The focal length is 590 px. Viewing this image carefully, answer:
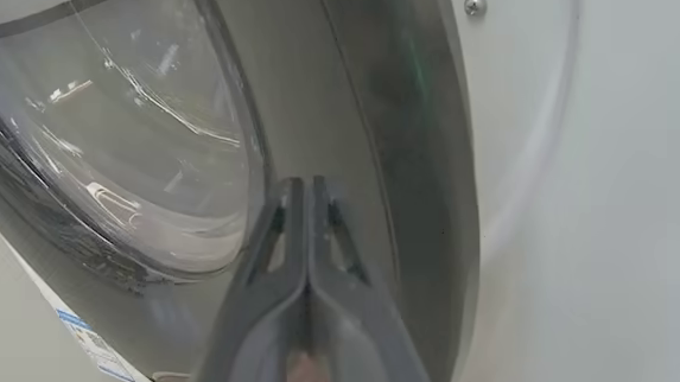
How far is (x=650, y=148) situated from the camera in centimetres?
19.3

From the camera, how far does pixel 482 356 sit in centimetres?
30.1

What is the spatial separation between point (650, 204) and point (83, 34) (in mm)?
299

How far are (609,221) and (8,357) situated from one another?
0.750 meters

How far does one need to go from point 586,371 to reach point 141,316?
245mm

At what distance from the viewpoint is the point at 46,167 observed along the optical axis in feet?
1.210

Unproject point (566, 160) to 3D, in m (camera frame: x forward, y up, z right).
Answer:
(0.210, 0.011, 0.079)

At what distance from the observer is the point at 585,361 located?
0.886 feet

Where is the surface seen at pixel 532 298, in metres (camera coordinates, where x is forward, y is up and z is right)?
(0.260, -0.044, 0.080)

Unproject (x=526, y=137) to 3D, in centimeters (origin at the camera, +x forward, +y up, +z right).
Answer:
(22.3, 2.1, 6.9)

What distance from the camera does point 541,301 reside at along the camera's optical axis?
25.8 centimetres

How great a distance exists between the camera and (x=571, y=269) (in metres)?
0.240

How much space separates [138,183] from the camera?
14.02 inches

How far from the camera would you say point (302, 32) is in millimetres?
110

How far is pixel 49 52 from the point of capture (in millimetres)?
337

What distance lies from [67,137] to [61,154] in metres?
0.013

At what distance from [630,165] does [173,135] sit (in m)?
0.241

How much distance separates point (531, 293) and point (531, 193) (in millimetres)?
51
